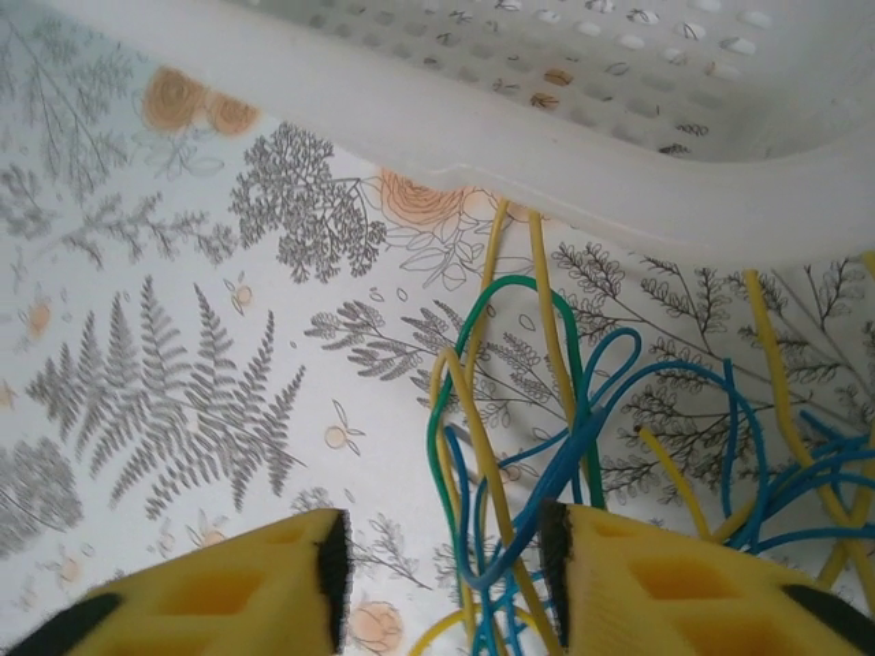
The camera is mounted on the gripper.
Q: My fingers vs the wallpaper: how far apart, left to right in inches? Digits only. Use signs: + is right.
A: -3.4
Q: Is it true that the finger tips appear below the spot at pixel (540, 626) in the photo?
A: no
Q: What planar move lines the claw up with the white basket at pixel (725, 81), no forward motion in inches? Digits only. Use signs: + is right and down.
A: (3.5, -2.8)
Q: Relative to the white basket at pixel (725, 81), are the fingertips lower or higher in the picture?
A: lower
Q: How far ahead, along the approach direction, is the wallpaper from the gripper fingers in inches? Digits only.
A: 5.5
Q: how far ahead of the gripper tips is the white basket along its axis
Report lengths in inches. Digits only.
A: 4.4
